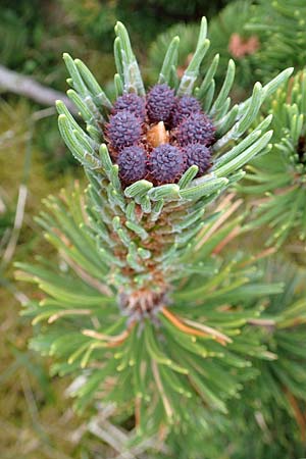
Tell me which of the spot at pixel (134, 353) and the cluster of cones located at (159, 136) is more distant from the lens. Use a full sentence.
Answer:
Given the spot at pixel (134, 353) and the cluster of cones located at (159, 136), the farther one from the lens is the spot at pixel (134, 353).
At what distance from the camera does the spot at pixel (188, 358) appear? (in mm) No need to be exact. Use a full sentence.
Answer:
Relative to the camera, the spot at pixel (188, 358) sits at a depth of 315 mm.
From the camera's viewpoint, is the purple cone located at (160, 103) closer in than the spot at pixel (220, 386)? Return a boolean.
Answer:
true
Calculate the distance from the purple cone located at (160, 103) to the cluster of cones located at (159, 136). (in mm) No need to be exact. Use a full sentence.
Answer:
The distance of the purple cone located at (160, 103) from the cluster of cones located at (159, 136) is about 9 mm.
